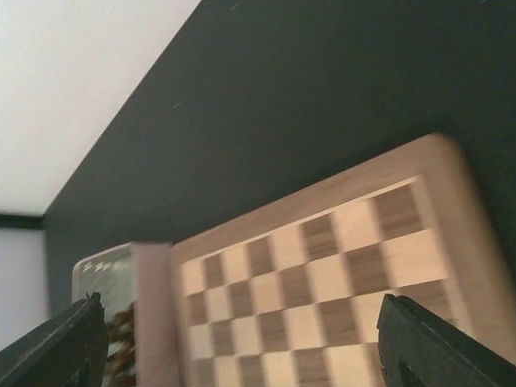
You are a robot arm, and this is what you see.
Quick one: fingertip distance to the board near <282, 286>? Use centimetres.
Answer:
21.8 centimetres.
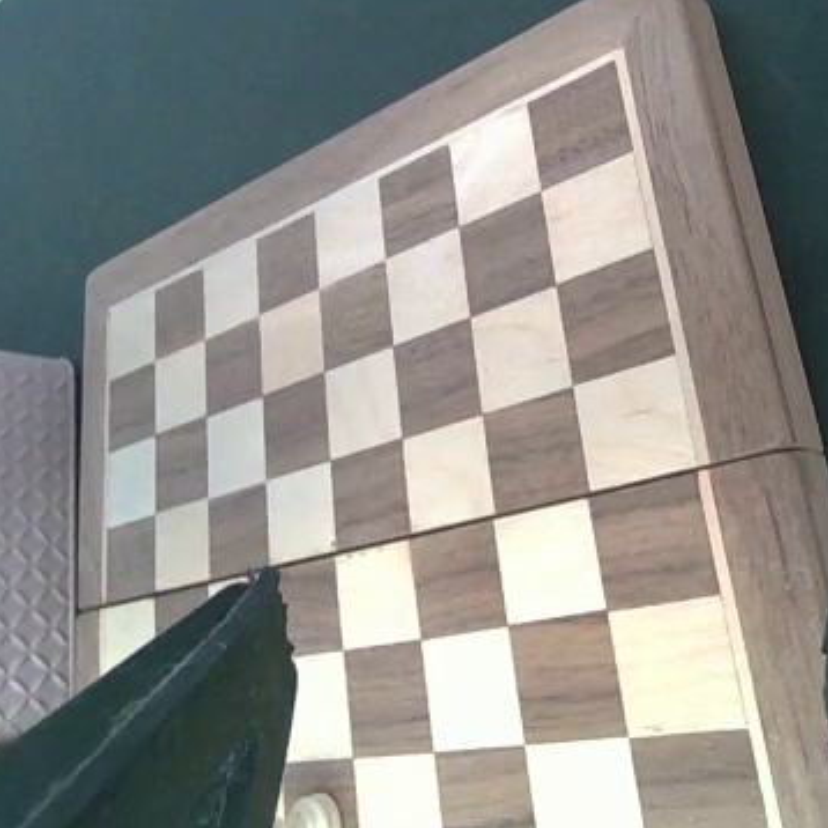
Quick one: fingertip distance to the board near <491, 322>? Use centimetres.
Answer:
17.1 centimetres.
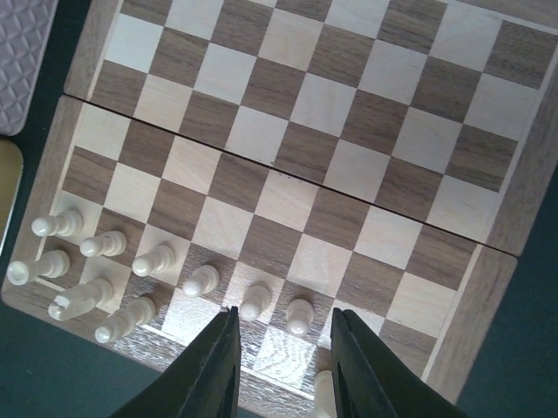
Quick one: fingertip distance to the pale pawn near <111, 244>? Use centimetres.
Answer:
14.7 centimetres.
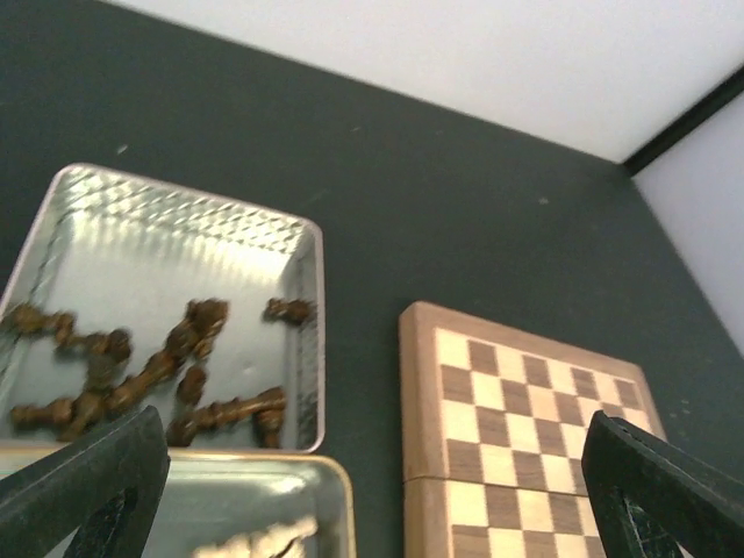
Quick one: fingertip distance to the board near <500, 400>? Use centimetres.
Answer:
30.6 centimetres.
